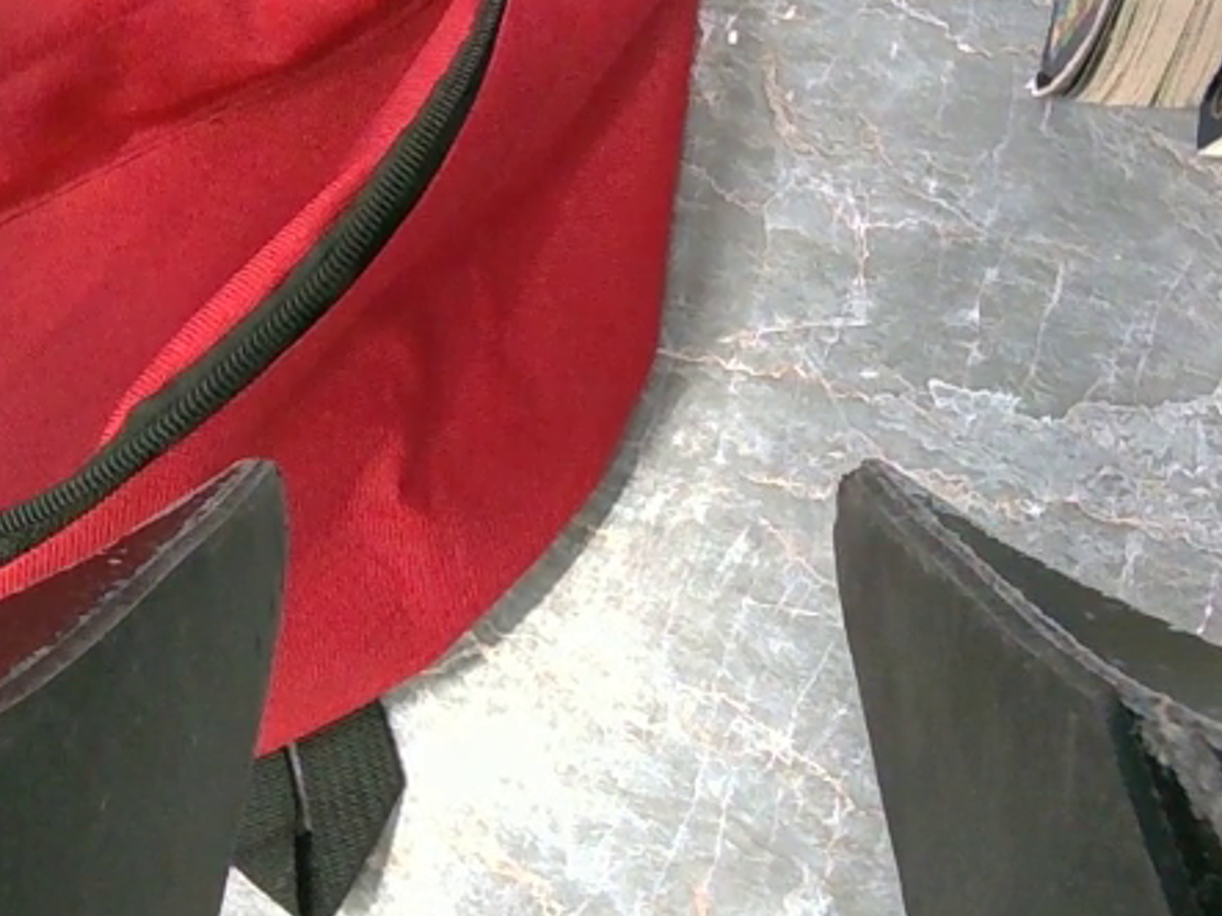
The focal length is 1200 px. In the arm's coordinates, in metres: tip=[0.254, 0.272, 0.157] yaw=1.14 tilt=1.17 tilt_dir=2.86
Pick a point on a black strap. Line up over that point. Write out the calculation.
Black strap: pixel (324, 793)
Where the gripper would land: (773, 564)
Error right in the image ≈ -0.118 m
Error up in the image ≈ -0.054 m
Image right, in the arm's axes = (cos(yaw), sin(yaw)) = (cos(1.14), sin(1.14)) = (0.418, 0.909)
Image up, in the arm's axes = (-sin(yaw), cos(yaw)) = (-0.909, 0.418)
Move = error right × image right + error up × image up = -0.118 × (0.418, 0.909) + (-0.054) × (-0.909, 0.418) = (0.000, -0.130) m
Target = tip + move = (0.254, 0.272) + (0.000, -0.130) = (0.254, 0.142) m
Length of the move = √(0.000² + (-0.130)²) = 0.130 m
Already lined up (within 0.02 m)? 0.130 ≥ 0.02, so no
